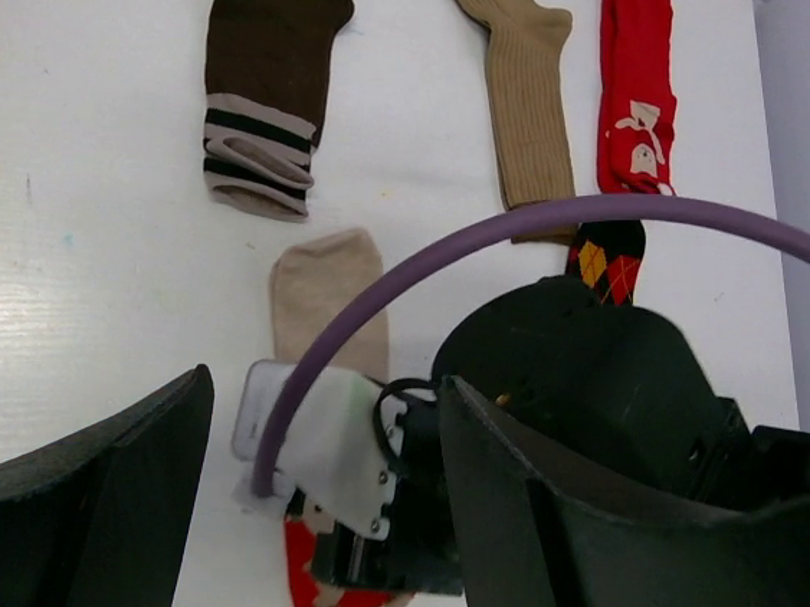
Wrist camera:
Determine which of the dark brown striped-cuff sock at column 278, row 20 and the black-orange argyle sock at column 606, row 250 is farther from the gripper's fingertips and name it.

The black-orange argyle sock

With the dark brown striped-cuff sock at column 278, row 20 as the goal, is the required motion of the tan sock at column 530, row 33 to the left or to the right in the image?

Left

